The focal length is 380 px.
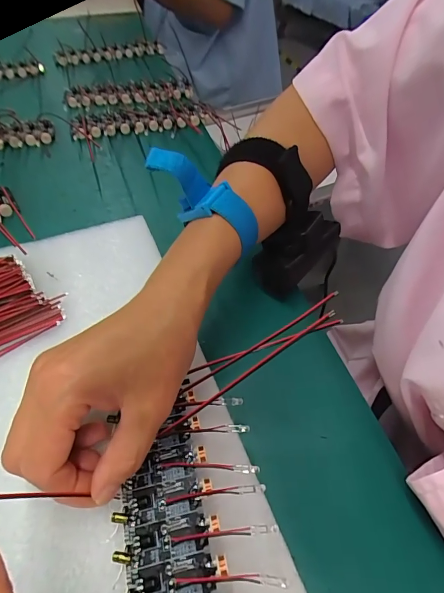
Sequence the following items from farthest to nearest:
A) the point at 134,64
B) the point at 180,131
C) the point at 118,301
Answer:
the point at 134,64 → the point at 180,131 → the point at 118,301

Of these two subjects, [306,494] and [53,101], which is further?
[53,101]

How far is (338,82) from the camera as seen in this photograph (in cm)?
24.0

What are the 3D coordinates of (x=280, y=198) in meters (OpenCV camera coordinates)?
(0.036, -0.061, 0.237)

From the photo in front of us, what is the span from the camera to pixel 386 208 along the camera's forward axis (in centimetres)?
26.8

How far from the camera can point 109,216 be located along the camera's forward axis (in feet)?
1.089

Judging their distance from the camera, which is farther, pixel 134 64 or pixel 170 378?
pixel 134 64

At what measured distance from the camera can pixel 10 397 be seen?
0.215 meters

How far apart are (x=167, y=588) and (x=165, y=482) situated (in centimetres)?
4.1

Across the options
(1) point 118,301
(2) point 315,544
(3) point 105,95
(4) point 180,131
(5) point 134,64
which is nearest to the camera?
(2) point 315,544

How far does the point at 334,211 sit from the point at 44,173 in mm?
279

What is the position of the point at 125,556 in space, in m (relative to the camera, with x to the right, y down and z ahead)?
(-0.042, 0.112, 0.165)

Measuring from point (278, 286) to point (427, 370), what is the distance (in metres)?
0.110

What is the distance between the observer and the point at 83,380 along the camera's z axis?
0.152 meters

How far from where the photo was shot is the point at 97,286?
10.61 inches

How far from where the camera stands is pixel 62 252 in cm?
28.8

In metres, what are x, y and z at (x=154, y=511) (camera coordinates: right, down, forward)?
(-0.031, 0.100, 0.177)

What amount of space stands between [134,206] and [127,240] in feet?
0.209

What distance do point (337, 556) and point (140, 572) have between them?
0.298 feet

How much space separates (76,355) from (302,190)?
0.167 metres

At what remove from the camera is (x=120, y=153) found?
1.325 ft

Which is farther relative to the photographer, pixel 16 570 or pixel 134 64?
pixel 134 64

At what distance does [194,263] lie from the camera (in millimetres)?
196
